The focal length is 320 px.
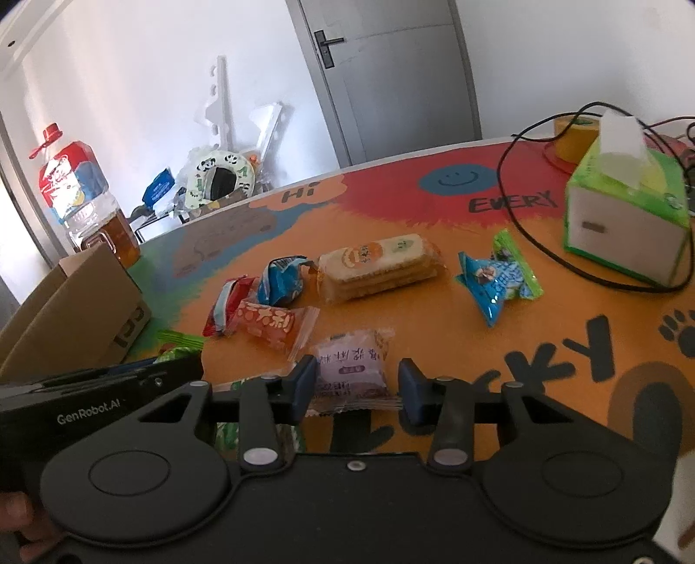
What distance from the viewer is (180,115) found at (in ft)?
5.067

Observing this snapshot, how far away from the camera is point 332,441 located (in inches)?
6.17

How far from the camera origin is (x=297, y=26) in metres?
1.291

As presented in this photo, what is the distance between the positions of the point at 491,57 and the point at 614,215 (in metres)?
1.483

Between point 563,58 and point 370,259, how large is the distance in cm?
102.0

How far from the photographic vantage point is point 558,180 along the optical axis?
29.7cm

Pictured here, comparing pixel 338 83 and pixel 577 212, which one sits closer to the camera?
pixel 577 212

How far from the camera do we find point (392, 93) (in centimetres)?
156.8

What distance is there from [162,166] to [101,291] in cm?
198.7

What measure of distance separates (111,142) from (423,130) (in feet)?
6.773

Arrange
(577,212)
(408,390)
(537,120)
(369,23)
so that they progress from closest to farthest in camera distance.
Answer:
(408,390) < (577,212) < (537,120) < (369,23)

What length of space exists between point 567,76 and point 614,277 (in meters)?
0.942

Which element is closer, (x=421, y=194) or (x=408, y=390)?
(x=408, y=390)

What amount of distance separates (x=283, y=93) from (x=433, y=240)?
1700 mm

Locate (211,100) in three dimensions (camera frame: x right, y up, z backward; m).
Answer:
(-0.818, 1.041, -1.465)

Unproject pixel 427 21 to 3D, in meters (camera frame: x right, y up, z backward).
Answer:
(0.378, 1.428, -1.279)

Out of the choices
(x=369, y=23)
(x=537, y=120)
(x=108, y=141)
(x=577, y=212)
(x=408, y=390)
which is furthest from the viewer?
(x=108, y=141)

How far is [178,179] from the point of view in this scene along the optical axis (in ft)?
4.908

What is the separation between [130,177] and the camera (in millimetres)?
1753

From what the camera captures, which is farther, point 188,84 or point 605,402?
point 188,84

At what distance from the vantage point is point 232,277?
0.315 metres

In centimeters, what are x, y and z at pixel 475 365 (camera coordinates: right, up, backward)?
(6.6, -4.5, -16.9)

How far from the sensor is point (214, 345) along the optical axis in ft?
0.791
